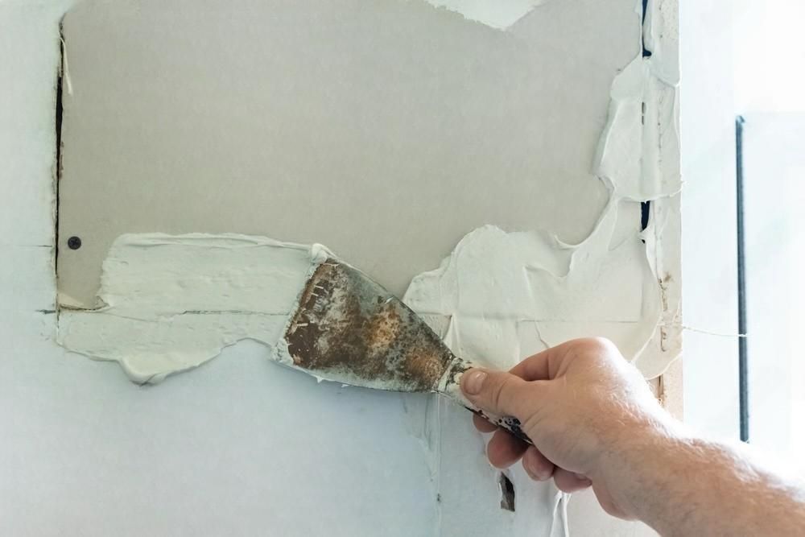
Prompt: Is the putty knife more than 33 mm in width?
Options: No | Yes
Response: Yes

Prompt: Checking: how far is the tool handle from my camera right now?
Options: 890 mm | 431 mm | 209 mm | 101 mm
Response: 431 mm

Prompt: please estimate depth for the putty knife
Options: 433 mm | 730 mm
Response: 433 mm

Prompt: Grasp planning: width of the tool handle?
Options: 15 mm | 28 mm | 50 mm
Response: 28 mm

